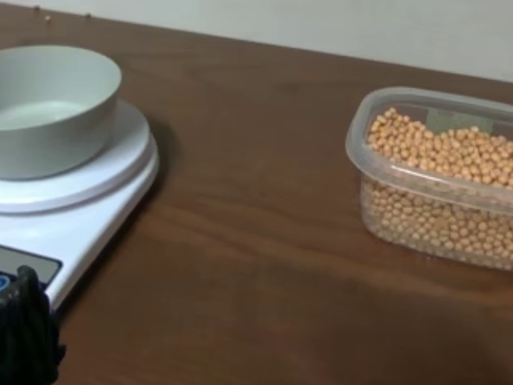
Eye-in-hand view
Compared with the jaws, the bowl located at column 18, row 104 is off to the left.
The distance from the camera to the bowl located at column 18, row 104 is 0.385 metres.
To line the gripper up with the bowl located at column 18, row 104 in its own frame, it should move 0.206 metres left and 0.076 metres down.
